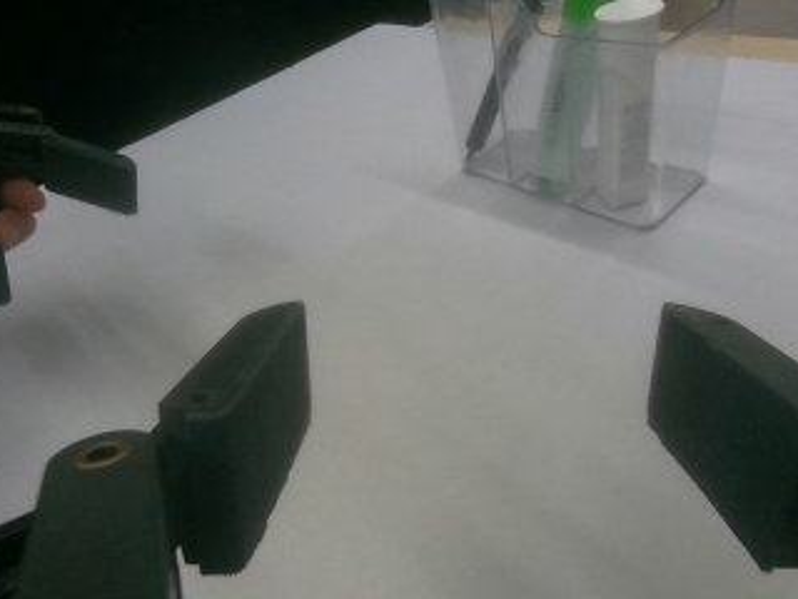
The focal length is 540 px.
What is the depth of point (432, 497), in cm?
17.9
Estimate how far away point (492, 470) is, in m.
0.182
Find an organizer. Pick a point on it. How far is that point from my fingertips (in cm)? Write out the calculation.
Where the fingertips would meet: pixel (473, 331), depth ≈ 11.2 cm
Organizer: pixel (584, 78), depth ≈ 22.8 cm
Forward = object depth − fingertip depth = 22.8 − 11.2 = 11.6 cm
Right of the fingertips ≈ 5.6 cm
Down from the fingertips ≈ -10.0 cm
Straight-line distance = √(forward² + right² + down²) = √(11.6² + 5.6² + (-10.0)²) = 16.3 cm
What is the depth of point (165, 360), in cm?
25.6
